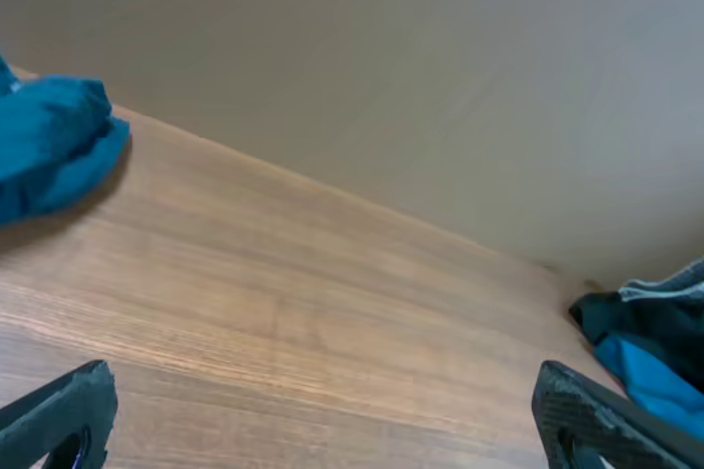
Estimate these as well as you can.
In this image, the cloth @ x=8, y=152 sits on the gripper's left.
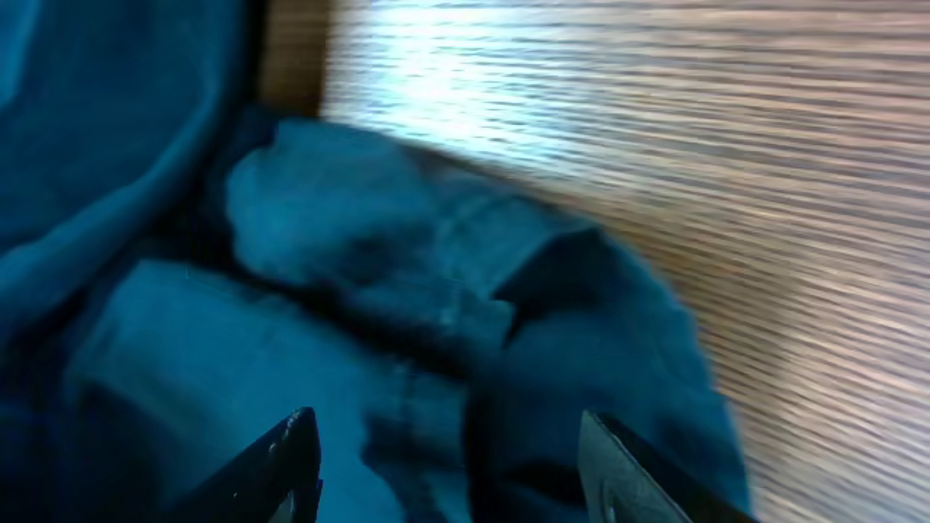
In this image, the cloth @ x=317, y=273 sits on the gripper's left.
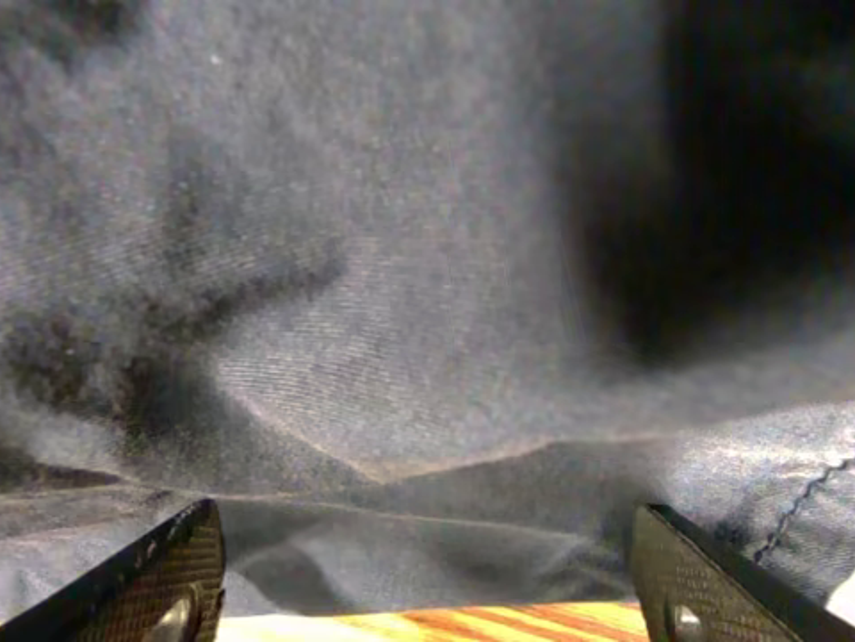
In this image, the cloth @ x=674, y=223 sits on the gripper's right.
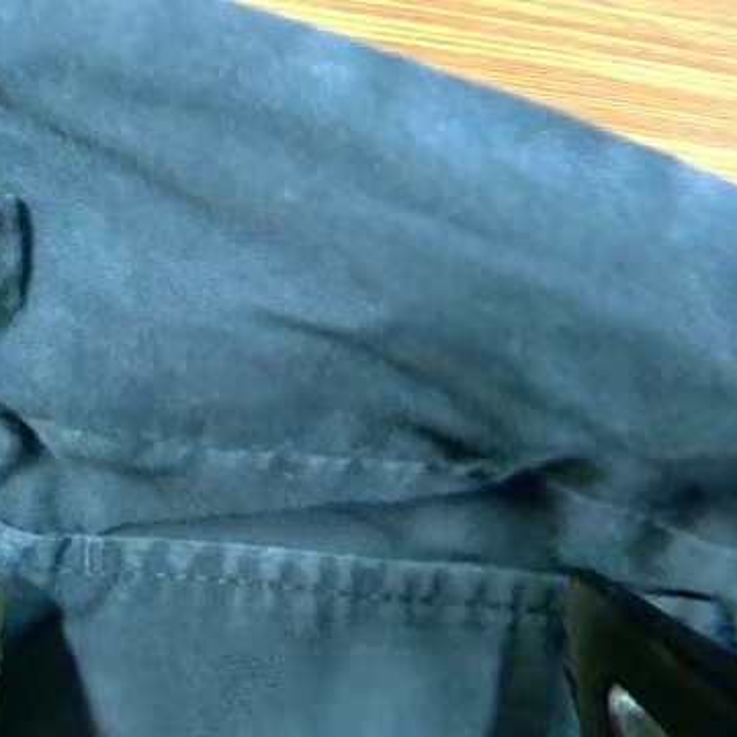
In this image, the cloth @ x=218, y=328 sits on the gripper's left.
